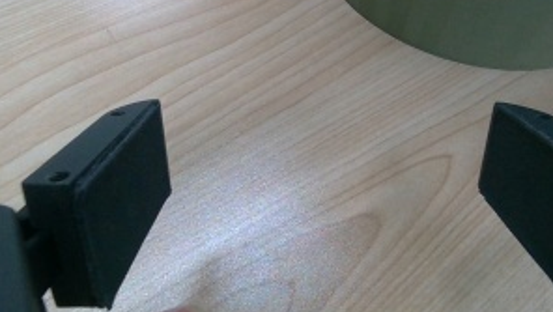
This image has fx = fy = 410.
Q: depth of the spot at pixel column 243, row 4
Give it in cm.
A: 19.5 cm.
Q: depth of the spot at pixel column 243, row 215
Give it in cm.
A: 14.0 cm.
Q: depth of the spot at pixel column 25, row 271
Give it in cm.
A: 6.0 cm.
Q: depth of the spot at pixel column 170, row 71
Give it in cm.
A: 17.3 cm.
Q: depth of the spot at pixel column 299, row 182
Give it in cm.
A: 14.6 cm.
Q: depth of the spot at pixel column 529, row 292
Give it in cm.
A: 12.6 cm.
